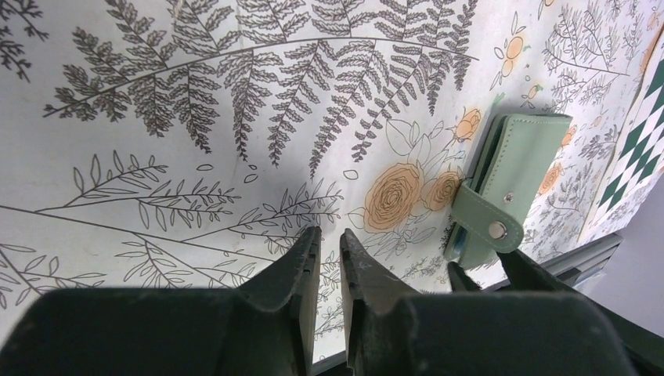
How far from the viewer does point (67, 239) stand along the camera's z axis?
95mm

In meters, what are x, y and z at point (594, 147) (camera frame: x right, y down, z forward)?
(0.242, -0.041, 0.309)

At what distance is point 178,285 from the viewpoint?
0.124 meters

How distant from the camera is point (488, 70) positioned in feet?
0.549

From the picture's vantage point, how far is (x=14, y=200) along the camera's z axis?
0.276ft

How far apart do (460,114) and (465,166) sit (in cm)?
3.8

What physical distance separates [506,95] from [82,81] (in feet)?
0.627

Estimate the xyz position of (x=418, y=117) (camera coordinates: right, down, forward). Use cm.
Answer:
(3.9, -3.4, 15.4)

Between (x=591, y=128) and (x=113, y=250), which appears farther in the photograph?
(x=591, y=128)

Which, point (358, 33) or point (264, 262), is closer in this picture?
point (358, 33)

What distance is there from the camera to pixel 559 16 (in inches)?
7.06

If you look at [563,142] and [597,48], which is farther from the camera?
[563,142]

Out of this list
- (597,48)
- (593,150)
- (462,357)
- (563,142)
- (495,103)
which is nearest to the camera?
(462,357)

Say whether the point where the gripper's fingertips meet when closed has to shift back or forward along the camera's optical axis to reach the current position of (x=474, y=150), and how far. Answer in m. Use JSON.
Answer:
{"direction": "forward", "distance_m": 0.045}

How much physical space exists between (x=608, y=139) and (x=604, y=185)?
87 mm

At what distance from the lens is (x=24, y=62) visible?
0.242 feet

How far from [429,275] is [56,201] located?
0.697ft

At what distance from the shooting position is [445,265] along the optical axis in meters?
0.244

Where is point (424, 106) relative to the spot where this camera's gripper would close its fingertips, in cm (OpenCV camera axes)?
(4.3, -5.8, 0.3)

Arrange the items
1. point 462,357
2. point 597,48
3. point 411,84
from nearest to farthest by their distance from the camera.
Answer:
point 462,357
point 411,84
point 597,48

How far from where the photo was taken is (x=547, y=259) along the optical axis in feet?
1.315

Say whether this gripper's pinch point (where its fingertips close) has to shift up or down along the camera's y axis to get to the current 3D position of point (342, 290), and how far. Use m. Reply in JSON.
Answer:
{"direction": "down", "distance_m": 0.019}

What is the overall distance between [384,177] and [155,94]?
10.2cm

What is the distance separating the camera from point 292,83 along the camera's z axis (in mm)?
112

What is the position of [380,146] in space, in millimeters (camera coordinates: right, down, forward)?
(21, -20, 149)

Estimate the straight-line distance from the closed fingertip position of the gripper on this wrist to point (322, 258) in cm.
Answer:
1.9
